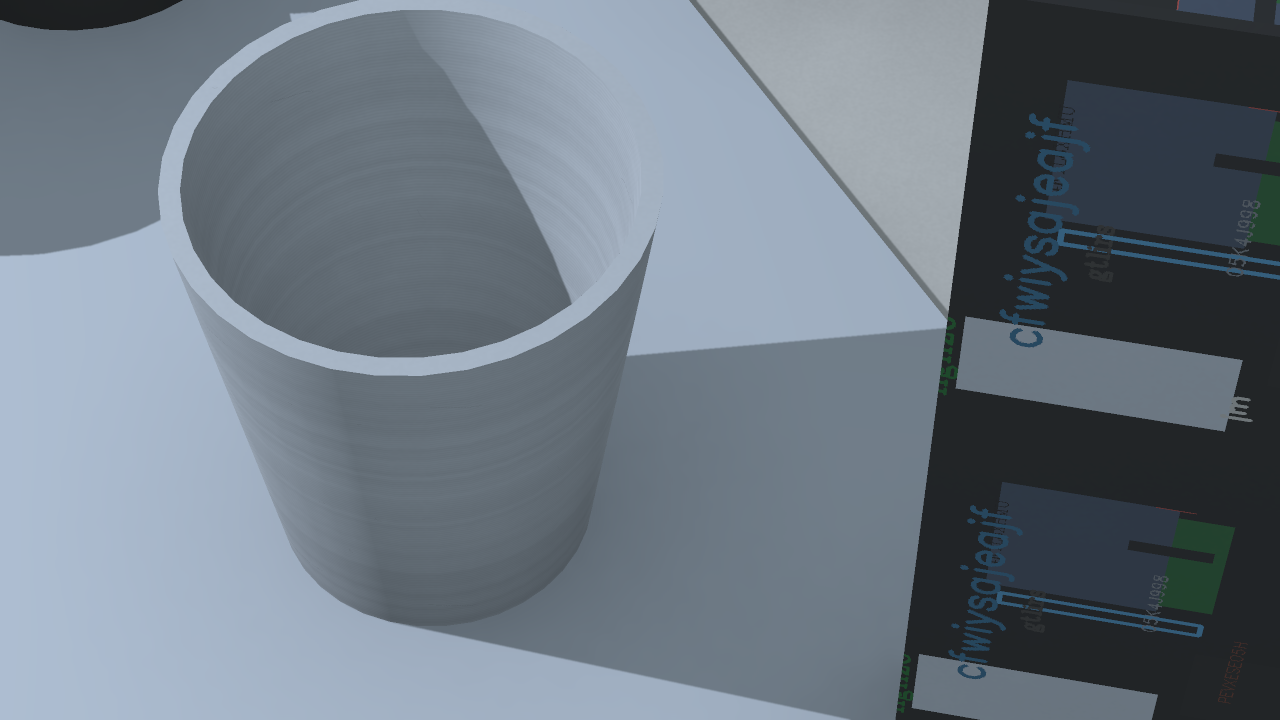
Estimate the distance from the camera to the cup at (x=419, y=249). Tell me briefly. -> Depth: 483 mm.
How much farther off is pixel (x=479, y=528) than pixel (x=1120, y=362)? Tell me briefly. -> Just about 97 mm.
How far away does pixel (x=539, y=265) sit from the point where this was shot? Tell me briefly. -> Depth: 477 mm.
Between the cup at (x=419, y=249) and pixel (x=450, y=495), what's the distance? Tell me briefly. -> The distance is about 56 mm.
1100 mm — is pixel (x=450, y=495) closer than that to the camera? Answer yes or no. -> Yes
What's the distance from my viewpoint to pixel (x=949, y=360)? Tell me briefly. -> I'd estimate 360 mm.
